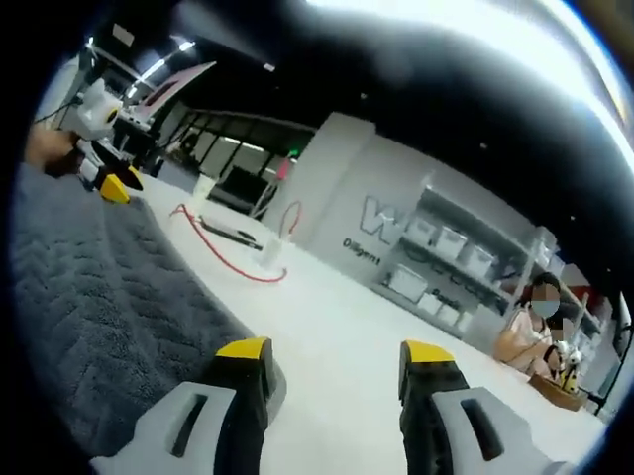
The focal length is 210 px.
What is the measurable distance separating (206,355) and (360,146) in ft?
9.33

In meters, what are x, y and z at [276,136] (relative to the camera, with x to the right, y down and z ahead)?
(-1.030, -2.170, 3.619)

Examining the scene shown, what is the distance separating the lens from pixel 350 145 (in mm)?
2565

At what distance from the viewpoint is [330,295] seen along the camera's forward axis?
449mm

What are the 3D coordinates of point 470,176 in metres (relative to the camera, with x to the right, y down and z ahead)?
(1.962, -0.977, 2.334)

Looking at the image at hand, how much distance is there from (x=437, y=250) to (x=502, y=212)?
154.0cm

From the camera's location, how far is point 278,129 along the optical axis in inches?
142.70

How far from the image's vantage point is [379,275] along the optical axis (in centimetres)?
200.1

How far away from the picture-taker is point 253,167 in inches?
144.83

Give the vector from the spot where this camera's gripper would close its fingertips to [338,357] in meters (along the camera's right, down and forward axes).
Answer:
(-0.002, 0.064, 0.074)

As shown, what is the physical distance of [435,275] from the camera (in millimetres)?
2329

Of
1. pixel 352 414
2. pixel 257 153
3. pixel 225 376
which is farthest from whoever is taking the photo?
pixel 257 153

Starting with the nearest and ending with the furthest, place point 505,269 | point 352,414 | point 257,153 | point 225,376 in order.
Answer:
1. point 225,376
2. point 352,414
3. point 505,269
4. point 257,153

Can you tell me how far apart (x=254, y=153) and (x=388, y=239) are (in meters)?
3.10

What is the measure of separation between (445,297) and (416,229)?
1.01 metres

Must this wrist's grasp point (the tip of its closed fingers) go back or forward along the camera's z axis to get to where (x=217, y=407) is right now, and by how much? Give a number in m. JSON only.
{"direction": "back", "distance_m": 0.079}

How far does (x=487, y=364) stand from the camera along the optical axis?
1.611 feet

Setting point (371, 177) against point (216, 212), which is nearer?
point (216, 212)

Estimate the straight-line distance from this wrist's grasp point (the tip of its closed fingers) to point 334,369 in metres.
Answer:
0.08

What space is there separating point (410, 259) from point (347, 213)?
39.27 inches

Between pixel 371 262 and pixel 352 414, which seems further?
pixel 371 262

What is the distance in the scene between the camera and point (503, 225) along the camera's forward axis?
2.14 metres

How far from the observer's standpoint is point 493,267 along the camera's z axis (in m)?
2.10

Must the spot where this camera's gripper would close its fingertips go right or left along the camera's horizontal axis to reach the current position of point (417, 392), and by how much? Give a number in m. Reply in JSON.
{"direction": "right", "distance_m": 0.022}

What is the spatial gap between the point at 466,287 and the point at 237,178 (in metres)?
3.98

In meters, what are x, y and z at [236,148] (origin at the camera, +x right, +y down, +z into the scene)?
(-2.008, -2.108, 3.854)

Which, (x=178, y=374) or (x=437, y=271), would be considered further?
(x=437, y=271)
